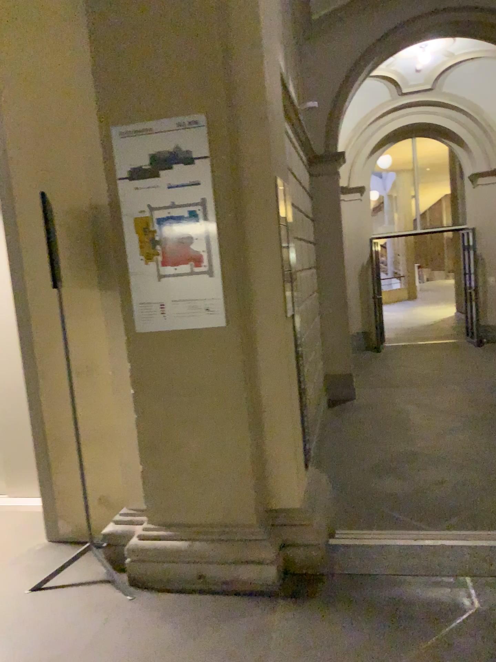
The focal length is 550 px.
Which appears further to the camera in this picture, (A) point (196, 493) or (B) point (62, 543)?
(B) point (62, 543)

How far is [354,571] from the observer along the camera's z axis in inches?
98.9

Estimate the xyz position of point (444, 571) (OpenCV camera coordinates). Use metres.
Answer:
(0.88, 1.11, 2.45)

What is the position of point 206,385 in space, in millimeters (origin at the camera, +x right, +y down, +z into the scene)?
(-182, 278, 2480)

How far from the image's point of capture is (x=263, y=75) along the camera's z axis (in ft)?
8.11

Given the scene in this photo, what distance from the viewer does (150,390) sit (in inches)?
101

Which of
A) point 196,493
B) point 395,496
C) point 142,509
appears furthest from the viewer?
point 395,496

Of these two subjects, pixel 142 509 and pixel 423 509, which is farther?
pixel 423 509

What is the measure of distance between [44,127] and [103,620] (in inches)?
93.0

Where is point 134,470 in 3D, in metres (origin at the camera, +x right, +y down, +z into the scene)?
(-0.57, 0.75, 2.80)

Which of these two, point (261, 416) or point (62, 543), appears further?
point (62, 543)

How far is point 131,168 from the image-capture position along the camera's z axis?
2.41 metres

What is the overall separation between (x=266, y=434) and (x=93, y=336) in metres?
1.07

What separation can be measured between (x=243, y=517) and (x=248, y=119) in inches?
70.7

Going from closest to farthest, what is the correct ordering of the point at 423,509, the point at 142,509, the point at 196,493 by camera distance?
the point at 196,493 → the point at 142,509 → the point at 423,509

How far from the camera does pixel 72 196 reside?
2.74 metres

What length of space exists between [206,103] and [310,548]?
2.06 m

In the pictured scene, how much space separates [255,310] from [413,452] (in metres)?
3.08

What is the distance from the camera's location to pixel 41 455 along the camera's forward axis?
3051mm

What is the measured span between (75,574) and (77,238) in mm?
1664

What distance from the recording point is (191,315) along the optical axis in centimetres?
244

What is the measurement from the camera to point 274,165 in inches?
99.6

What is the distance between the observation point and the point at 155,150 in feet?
7.81
